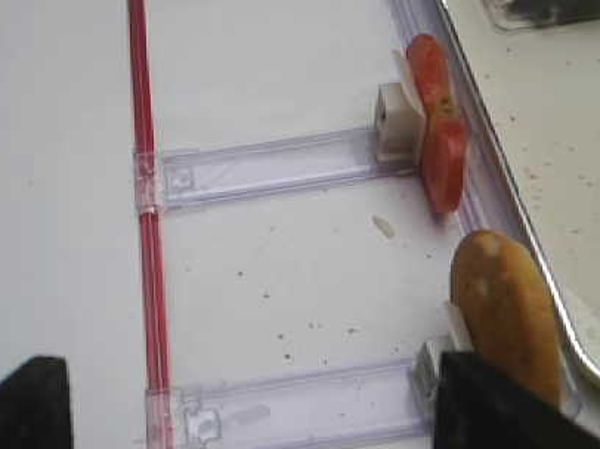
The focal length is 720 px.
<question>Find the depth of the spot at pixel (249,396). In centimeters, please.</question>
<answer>33.3 centimeters</answer>
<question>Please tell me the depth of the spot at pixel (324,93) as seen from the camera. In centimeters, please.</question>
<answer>43.0 centimeters</answer>
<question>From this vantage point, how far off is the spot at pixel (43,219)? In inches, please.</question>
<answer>15.2 inches</answer>
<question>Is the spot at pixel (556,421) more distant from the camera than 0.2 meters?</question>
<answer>no</answer>
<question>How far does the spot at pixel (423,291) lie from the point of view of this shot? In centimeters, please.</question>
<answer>36.0 centimeters</answer>
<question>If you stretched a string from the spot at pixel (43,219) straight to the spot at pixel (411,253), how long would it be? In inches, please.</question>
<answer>7.8 inches</answer>
